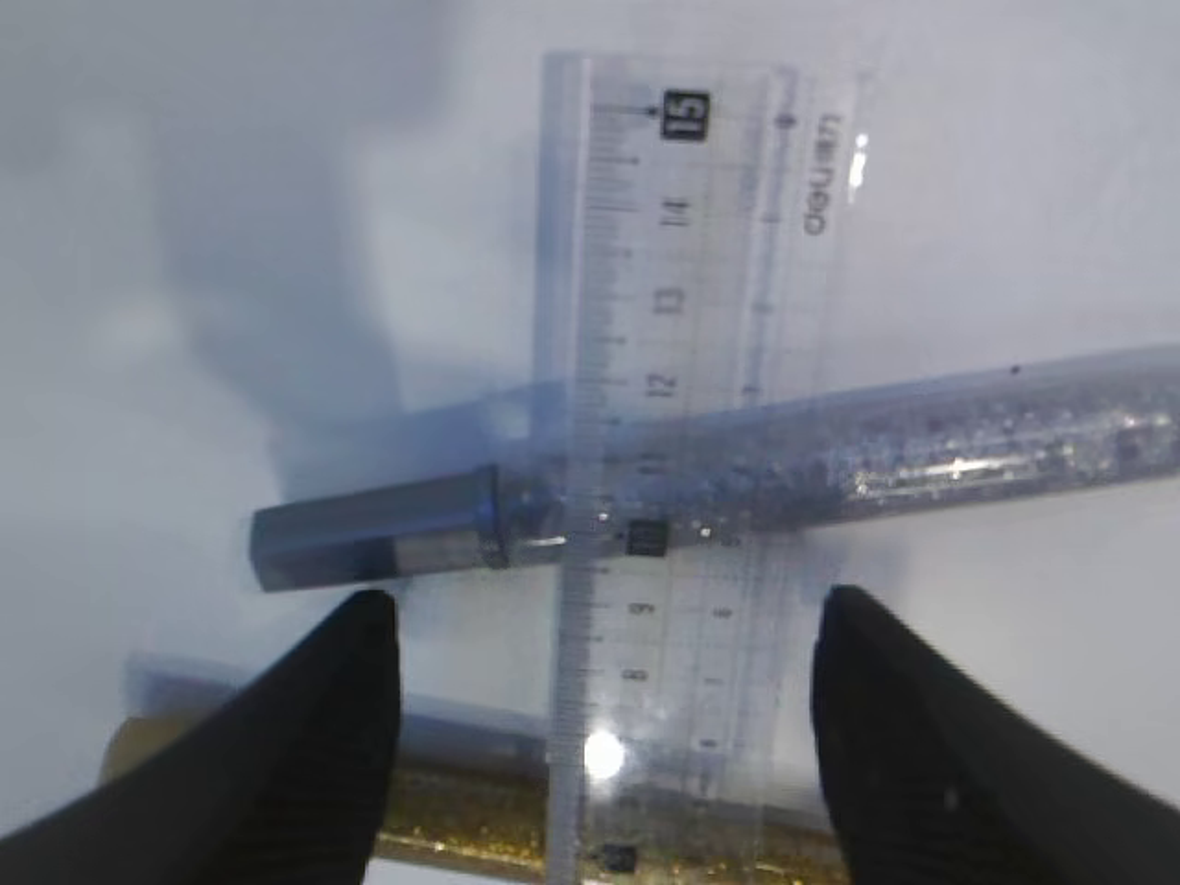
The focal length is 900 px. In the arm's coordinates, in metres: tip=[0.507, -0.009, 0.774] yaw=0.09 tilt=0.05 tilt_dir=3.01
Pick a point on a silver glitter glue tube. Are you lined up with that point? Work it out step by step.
Silver glitter glue tube: pixel (922, 445)
Going straight down, the gripper lands at: (609, 624)
Offset right in the picture ≈ 0.038 m
Offset up in the picture ≈ 0.029 m
Picture right, in the arm's axes = (cos(yaw), sin(yaw)) = (cos(0.09), sin(0.09)) = (0.996, 0.090)
Picture up, in the arm's axes = (-sin(yaw), cos(yaw)) = (-0.090, 0.996)
Move = offset right × picture right + offset up × picture up = 0.038 × (0.996, 0.090) + 0.029 × (-0.090, 0.996) = (0.035, 0.032) m
New position = tip + move = (0.507, -0.009) + (0.035, 0.032) = (0.542, 0.023) m
Length of the move = √(0.035² + 0.032²) = 0.047 m
Lined up (within 0.02 m)? 0.047 ≥ 0.02, so no
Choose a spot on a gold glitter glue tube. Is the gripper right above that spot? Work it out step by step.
Gold glitter glue tube: pixel (460, 819)
Going straight down, the gripper lands at: (609, 624)
Offset right in the picture ≈ -0.021 m
Offset up in the picture ≈ -0.029 m
Picture right, in the arm's axes = (cos(yaw), sin(yaw)) = (cos(0.09), sin(0.09)) = (0.996, 0.090)
Picture up, in the arm's axes = (-sin(yaw), cos(yaw)) = (-0.090, 0.996)
Move = offset right × picture right + offset up × picture up = -0.021 × (0.996, 0.090) + (-0.029) × (-0.090, 0.996) = (-0.018, -0.031) m
New position = tip + move = (0.507, -0.009) + (-0.018, -0.031) = (0.489, -0.040) m
Length of the move = √((-0.018)² + (-0.031)²) = 0.036 m
Lined up (within 0.02 m)? 0.036 ≥ 0.02, so no
